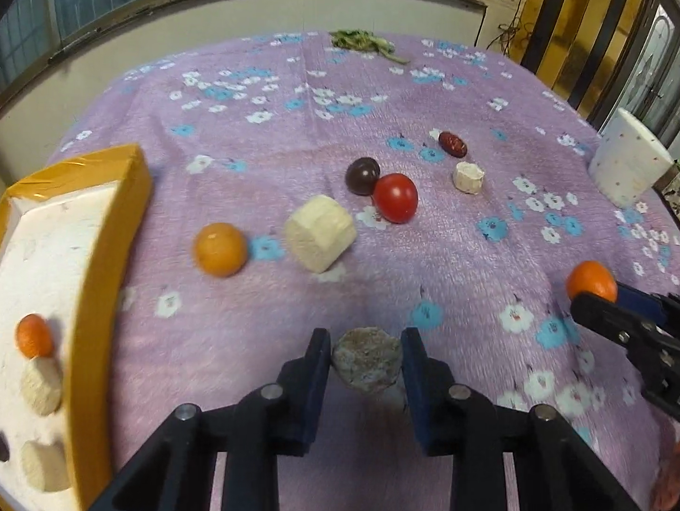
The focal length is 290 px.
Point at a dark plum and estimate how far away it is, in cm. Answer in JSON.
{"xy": [362, 174], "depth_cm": 19.1}
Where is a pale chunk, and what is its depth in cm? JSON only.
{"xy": [319, 233], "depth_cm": 14.9}
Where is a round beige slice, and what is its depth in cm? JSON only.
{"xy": [367, 361], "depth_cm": 10.8}
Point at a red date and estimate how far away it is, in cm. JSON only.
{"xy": [452, 143], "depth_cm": 23.7}
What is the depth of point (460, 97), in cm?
32.8
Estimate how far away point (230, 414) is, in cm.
7.0
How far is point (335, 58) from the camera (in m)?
0.36
